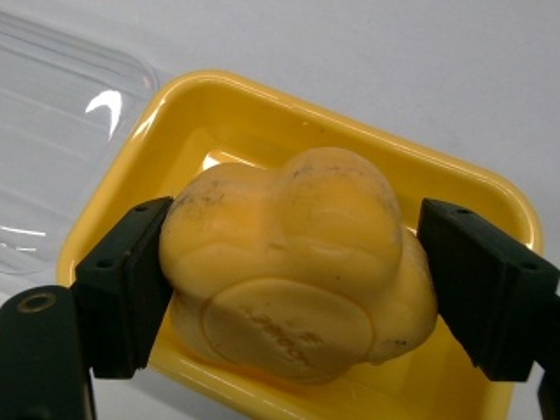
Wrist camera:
### Give the pixel coordinates of the lumpy yellow toy. Answer unknown if you can't see it.
(300, 263)

### Distance between the surface at (487, 104) and the yellow tray at (468, 188) please
(Unit: m)
Answer unknown if you can't see it.
Approximately 0.07 m.

### Which of the two, the surface at (441, 251) or the surface at (91, 21), is further from the camera?
The surface at (91, 21).

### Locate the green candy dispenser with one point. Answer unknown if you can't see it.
unknown

### What's the depth to the surface at (487, 305) (m)?
Approximately 0.07 m.

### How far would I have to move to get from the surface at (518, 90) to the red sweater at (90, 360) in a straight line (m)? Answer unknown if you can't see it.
unknown

